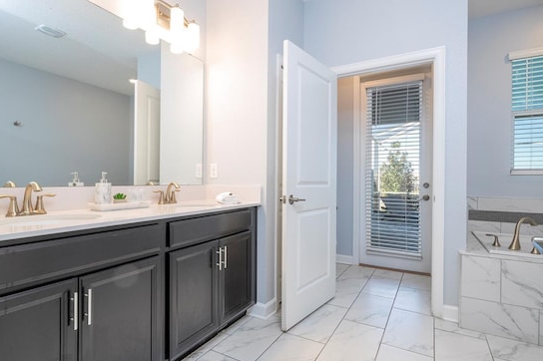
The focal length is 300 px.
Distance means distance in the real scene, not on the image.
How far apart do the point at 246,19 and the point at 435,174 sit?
1.86 m

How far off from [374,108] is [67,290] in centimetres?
334

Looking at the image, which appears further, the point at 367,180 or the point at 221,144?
the point at 367,180

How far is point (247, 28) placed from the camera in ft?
7.65

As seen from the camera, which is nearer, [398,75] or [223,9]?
[223,9]

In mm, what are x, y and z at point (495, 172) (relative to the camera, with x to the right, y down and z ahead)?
(2209, -84, 3069)

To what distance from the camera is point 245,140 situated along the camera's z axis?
234 cm

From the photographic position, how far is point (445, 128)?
7.43 feet

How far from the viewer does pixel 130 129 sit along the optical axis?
1971mm

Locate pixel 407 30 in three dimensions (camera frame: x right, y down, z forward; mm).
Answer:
(1058, -1170, 2397)

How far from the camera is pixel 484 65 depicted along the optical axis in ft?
10.2

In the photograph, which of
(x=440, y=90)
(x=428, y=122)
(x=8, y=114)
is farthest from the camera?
(x=428, y=122)

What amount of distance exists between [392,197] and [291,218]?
1.80m

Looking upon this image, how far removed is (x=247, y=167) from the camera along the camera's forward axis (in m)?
2.33

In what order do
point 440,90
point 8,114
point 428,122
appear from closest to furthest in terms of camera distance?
point 8,114 → point 440,90 → point 428,122

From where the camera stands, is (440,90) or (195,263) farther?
(440,90)

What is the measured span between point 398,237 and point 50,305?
3.21 metres

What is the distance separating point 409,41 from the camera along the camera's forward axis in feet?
7.85

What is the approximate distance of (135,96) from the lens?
6.53ft

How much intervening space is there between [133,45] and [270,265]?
1833 millimetres

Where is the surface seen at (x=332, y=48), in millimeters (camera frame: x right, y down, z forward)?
(538, -1166, 2692)

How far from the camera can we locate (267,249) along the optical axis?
2.29m

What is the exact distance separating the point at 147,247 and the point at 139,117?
3.31ft
